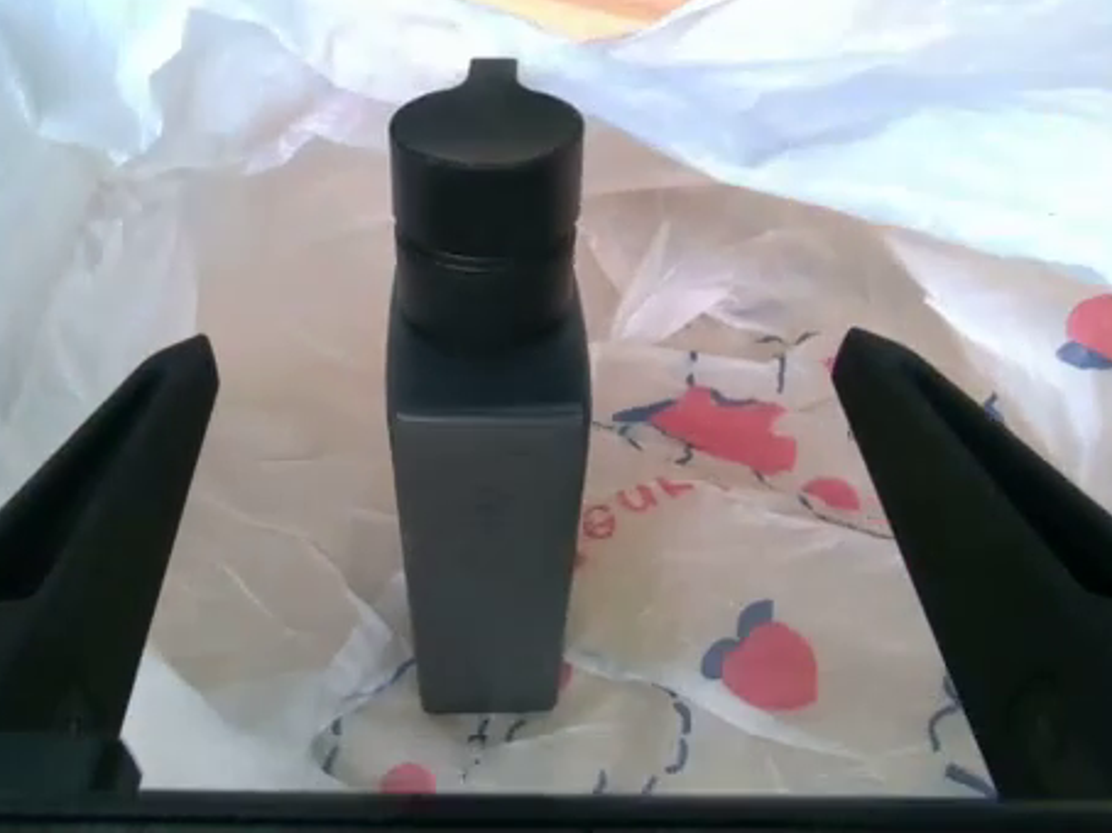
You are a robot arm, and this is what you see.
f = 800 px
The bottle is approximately 0.03m in width.
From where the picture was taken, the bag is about 0.15m away.
